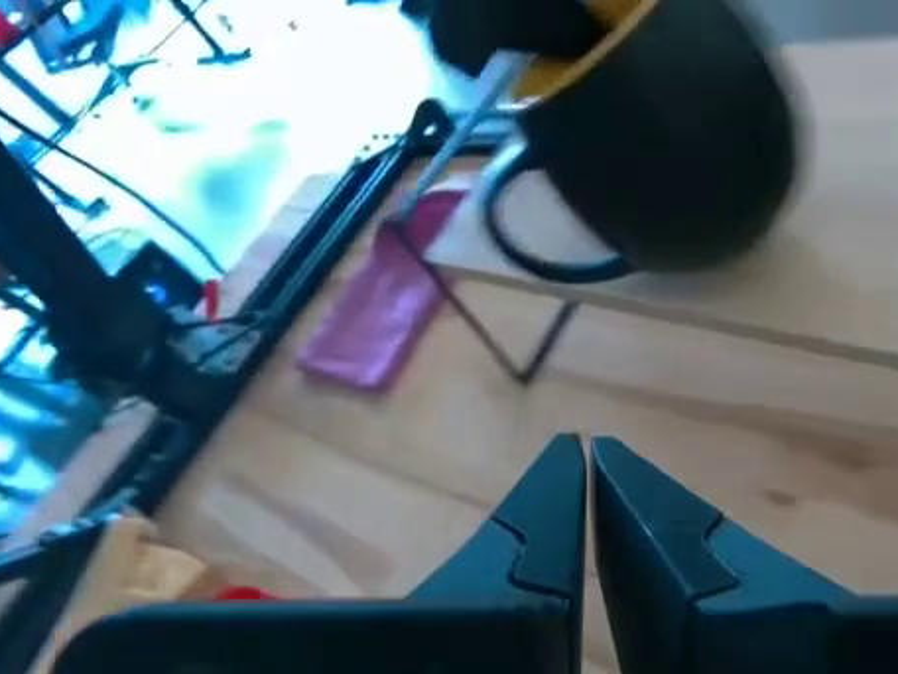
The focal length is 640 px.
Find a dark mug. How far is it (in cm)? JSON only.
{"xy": [654, 121], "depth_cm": 22.3}
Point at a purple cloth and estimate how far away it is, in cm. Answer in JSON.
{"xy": [357, 351], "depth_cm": 59.3}
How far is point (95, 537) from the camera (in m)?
0.56
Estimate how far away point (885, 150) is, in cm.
30.0
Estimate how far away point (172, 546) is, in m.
0.56
